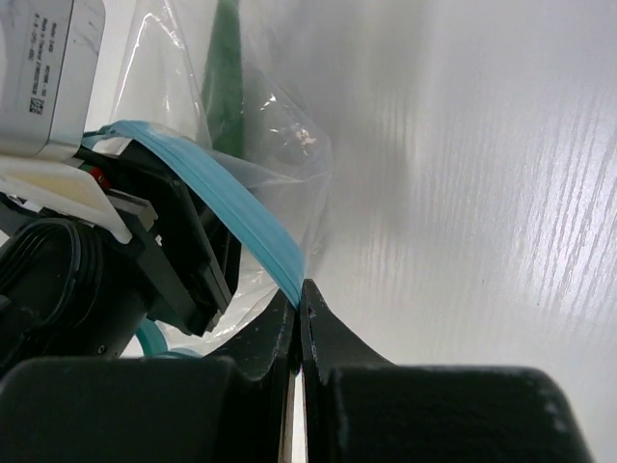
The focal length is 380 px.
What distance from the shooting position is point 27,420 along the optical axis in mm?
30

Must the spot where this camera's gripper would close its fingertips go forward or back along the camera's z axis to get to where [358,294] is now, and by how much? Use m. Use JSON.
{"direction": "forward", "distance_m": 0.083}

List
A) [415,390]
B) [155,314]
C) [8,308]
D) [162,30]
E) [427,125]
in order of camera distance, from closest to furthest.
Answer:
[415,390]
[8,308]
[155,314]
[427,125]
[162,30]

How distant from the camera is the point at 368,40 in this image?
19.1 cm

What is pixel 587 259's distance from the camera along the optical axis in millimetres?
180

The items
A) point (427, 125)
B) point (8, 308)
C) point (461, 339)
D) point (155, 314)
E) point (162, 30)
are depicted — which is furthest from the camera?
point (162, 30)

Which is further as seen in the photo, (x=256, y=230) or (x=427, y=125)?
(x=427, y=125)

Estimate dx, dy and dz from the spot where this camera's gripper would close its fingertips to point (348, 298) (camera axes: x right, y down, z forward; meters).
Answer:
(0.029, 0.019, 0.086)

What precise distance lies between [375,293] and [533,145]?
0.114m

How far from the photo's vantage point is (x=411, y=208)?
0.206 metres

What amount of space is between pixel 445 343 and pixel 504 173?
10.1 centimetres

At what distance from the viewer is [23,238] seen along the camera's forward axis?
12.6cm

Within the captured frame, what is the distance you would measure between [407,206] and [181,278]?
122 mm

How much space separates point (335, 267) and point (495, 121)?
117mm

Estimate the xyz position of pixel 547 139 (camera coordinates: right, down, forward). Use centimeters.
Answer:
(11.1, -4.4, 17.3)

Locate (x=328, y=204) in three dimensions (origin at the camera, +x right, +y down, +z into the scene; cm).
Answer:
(1.2, -1.8, 22.4)

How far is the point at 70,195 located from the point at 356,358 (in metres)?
0.099

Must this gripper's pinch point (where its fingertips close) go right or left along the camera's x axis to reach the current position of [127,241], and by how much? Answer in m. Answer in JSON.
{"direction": "left", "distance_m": 0.057}

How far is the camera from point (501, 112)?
178 mm

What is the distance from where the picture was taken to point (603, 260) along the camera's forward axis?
0.178m

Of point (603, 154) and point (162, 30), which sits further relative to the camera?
point (162, 30)

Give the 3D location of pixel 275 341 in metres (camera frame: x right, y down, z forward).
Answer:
(-0.008, 0.025, 0.087)

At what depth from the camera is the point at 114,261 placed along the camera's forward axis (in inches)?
5.23

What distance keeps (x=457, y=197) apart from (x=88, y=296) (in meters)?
0.171

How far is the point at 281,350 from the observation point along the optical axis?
8.1 centimetres

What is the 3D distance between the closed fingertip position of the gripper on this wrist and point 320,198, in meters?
0.086

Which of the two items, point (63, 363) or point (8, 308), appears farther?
point (8, 308)
